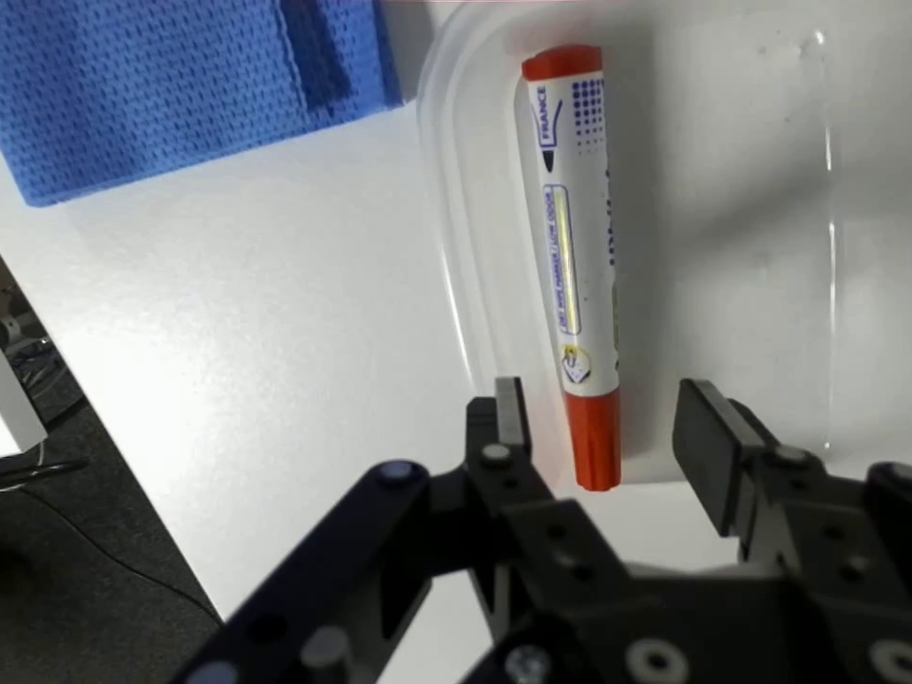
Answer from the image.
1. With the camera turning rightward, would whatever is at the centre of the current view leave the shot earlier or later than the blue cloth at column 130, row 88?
Later
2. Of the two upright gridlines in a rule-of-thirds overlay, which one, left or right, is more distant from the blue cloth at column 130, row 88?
Right
